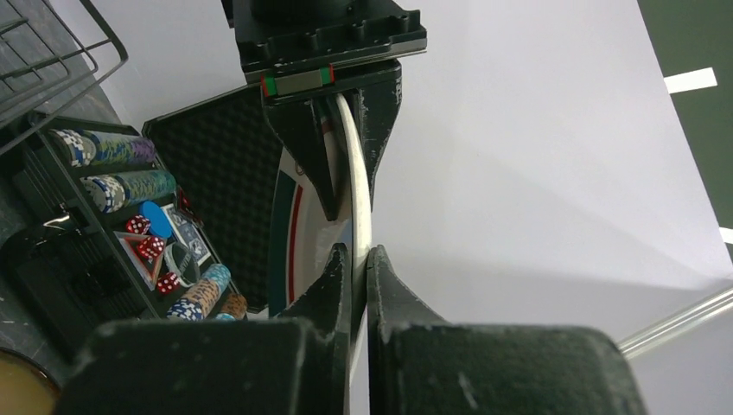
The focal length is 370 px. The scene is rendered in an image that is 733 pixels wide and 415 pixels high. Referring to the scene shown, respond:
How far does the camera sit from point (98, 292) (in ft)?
1.119

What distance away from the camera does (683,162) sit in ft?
2.375

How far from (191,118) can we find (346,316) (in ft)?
1.908

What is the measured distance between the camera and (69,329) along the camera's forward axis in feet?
1.030

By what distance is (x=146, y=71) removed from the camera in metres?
0.622

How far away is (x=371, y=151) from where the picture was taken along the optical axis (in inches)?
7.31

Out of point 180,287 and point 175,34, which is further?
point 175,34

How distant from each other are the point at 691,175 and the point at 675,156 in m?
0.052

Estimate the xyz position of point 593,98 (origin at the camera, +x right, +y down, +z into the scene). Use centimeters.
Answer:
(42.9, -20.6, 69.5)

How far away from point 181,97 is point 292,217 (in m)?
0.533

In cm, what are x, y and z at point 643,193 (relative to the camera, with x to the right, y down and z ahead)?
(54.8, -3.1, 72.8)

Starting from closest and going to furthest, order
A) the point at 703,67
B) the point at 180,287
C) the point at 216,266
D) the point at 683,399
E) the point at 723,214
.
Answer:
the point at 180,287
the point at 216,266
the point at 703,67
the point at 723,214
the point at 683,399

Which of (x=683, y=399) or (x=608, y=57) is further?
(x=683, y=399)

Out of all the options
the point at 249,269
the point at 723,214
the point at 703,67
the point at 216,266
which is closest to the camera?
the point at 216,266

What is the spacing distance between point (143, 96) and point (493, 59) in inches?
24.16

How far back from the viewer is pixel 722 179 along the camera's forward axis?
0.708 m

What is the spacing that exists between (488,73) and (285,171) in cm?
58.0

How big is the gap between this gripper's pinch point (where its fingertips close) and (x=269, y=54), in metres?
0.088

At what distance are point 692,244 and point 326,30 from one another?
0.917 meters

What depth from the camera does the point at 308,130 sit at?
170mm

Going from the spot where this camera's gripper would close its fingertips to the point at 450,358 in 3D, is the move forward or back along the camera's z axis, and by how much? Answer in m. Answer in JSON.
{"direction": "back", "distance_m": 0.117}

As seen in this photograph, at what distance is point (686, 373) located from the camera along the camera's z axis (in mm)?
767

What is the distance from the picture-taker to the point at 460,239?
720 millimetres

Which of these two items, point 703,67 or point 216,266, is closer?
point 216,266

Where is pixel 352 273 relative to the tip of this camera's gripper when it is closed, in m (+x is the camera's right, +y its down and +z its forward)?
(-0.002, 0.003, -0.035)

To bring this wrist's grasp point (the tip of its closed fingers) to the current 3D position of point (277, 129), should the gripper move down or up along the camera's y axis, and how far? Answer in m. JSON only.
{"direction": "up", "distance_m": 0.052}

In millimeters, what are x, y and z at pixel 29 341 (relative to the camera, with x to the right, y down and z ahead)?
(-268, 106, 297)
